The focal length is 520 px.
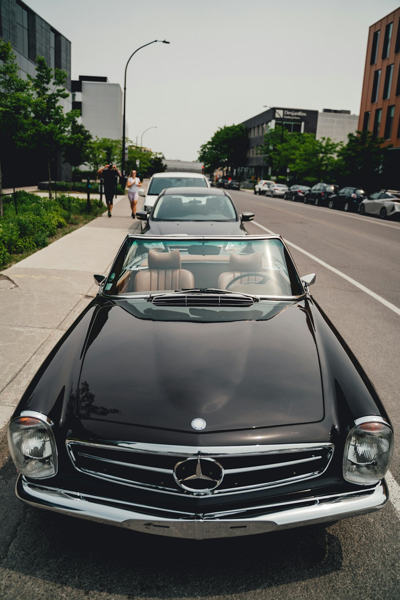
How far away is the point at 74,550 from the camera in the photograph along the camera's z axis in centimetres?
254

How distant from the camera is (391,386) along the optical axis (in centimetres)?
480

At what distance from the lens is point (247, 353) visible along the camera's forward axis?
2867 mm

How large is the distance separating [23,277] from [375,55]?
47.8m

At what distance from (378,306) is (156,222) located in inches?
150

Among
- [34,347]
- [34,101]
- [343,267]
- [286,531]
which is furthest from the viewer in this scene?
[34,101]

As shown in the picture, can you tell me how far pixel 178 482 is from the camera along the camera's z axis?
2.25m

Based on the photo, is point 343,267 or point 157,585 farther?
point 343,267

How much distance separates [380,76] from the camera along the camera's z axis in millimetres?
45469

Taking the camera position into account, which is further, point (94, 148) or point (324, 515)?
point (94, 148)

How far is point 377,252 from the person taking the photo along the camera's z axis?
13.8 m

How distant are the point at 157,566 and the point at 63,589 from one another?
438 mm

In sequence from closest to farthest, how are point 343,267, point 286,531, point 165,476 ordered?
1. point 165,476
2. point 286,531
3. point 343,267

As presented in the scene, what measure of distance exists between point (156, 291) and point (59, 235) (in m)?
10.2

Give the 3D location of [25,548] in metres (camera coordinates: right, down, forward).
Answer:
(-0.86, 1.23, 2.56)

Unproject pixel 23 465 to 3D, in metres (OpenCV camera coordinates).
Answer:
(-0.82, 0.77, 2.40)

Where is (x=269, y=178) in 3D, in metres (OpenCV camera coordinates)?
(10.26, -18.03, 76.94)

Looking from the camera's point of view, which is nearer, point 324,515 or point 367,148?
point 324,515

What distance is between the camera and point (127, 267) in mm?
4160

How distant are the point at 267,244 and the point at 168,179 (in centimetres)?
1087

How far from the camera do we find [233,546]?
2598mm

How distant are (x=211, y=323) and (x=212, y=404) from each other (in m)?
0.89

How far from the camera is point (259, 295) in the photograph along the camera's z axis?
3.77m
